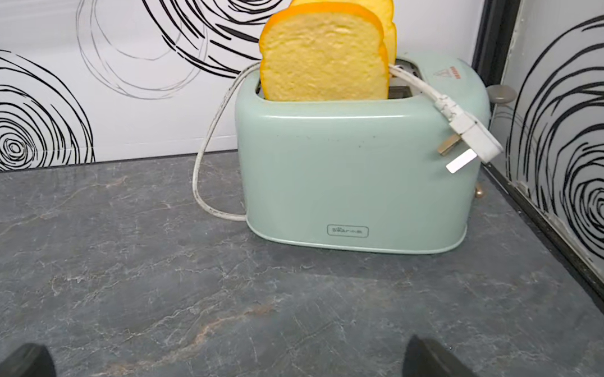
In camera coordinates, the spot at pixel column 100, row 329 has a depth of 35 cm.
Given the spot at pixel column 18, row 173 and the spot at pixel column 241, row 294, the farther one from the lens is the spot at pixel column 18, row 173.
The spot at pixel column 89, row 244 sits 44 cm from the camera.
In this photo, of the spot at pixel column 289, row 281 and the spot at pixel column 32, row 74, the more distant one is the spot at pixel column 32, row 74.
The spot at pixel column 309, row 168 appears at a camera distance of 38 cm.
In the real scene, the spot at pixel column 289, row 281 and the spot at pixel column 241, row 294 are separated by 5 cm, point to point.
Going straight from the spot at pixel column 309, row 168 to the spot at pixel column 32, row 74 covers 49 cm.
